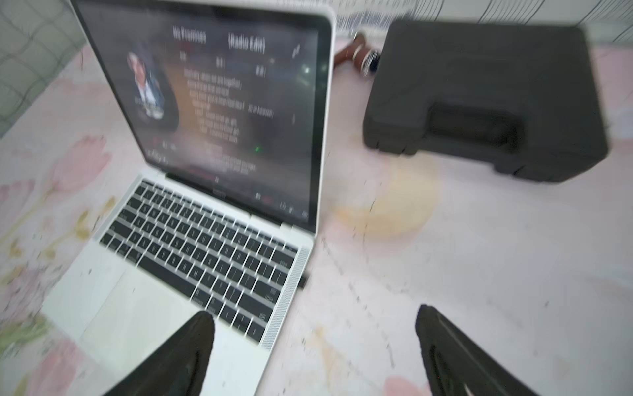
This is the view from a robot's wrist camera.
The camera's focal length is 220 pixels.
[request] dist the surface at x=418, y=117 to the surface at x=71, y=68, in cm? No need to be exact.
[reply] 77cm
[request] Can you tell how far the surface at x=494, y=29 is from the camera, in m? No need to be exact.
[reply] 0.28m
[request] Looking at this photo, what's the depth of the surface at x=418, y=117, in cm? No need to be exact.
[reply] 25cm
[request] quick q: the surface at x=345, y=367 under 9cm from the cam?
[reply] no
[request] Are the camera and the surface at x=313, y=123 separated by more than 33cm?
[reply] no
